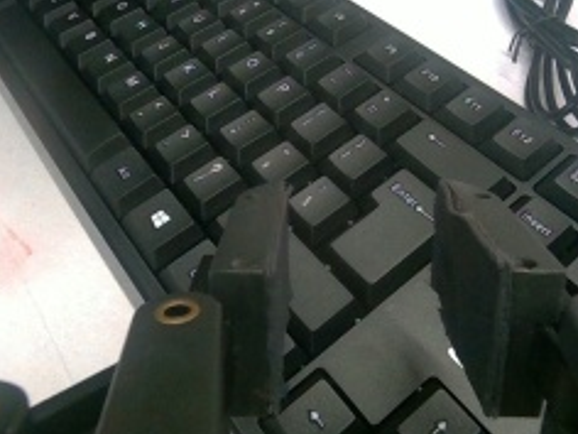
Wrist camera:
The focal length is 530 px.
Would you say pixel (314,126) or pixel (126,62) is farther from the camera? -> Pixel (126,62)
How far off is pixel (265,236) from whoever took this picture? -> About 8.4 centimetres
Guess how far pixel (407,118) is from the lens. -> About 16.6 centimetres
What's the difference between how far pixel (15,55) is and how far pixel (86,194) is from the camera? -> About 4.1 centimetres
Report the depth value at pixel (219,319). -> About 7.1 centimetres
